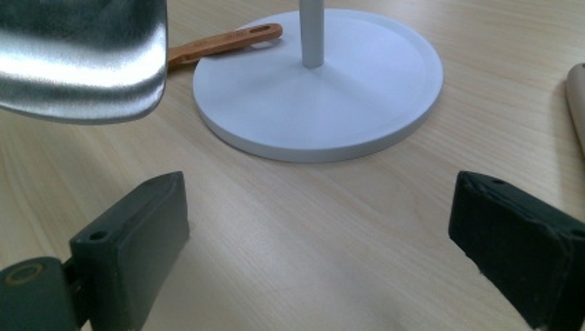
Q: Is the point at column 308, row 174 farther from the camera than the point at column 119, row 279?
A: Yep.
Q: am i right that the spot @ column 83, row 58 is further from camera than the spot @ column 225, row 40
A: Nope.
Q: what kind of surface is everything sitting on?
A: it's a light surface with a wood grain look.
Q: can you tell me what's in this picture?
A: two dark gripper jaws are over a light wood-grain surface, with a round pale base that has a post rising from it, a brown wooden item behind it, a shiny metal object at the upper left, and part of a tan object at the right edge.
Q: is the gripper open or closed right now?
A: it's open, with a wide gap between the two jaws.
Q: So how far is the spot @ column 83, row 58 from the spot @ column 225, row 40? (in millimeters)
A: Around 150 millimeters.
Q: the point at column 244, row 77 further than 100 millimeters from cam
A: Yep.
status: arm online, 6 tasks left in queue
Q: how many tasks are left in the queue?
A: there are 6 tasks left in the queue.
